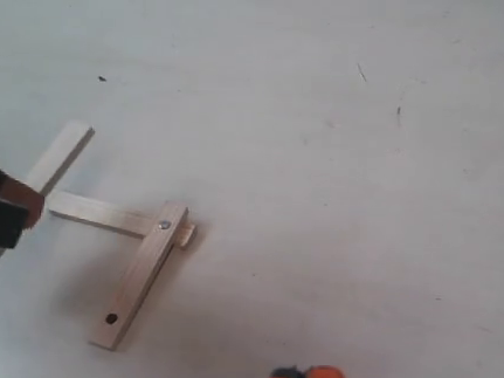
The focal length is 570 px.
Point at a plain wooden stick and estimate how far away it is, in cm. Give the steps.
Position in the image: (153, 251)
Edge pixels: (101, 345), (180, 203)
Apparent size = √((180 - 101)² + (345 - 203)²) = 162 px
Actual size ≈ 11.0 cm
Depth = focal length × actual size / apparent size = 570 × 11.0 / 162 = 38.7 cm
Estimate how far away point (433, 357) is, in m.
0.350
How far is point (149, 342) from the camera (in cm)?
36.1
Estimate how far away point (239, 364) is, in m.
0.351
